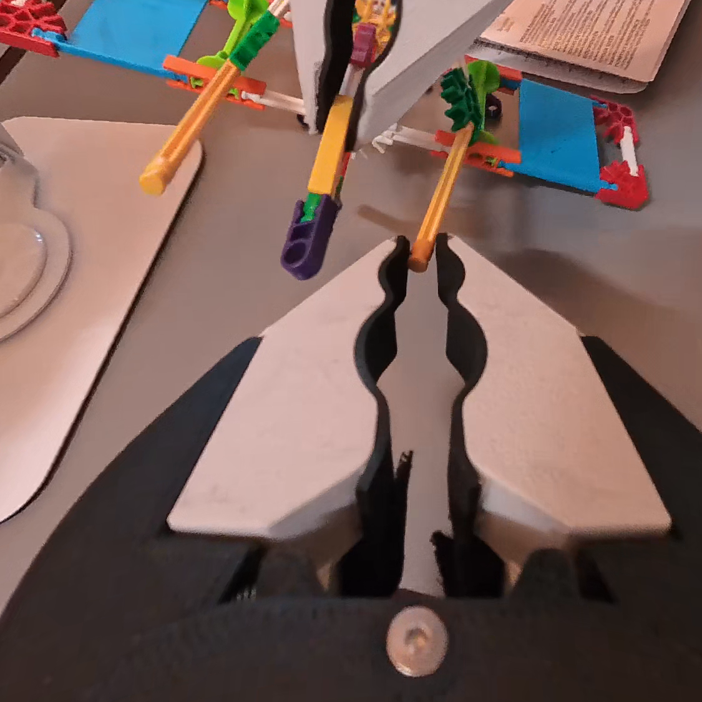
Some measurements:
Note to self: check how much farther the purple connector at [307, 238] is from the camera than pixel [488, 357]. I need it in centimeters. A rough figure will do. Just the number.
4
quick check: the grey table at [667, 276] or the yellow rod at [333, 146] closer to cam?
yellow rod
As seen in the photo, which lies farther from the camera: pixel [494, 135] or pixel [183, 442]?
pixel [494, 135]
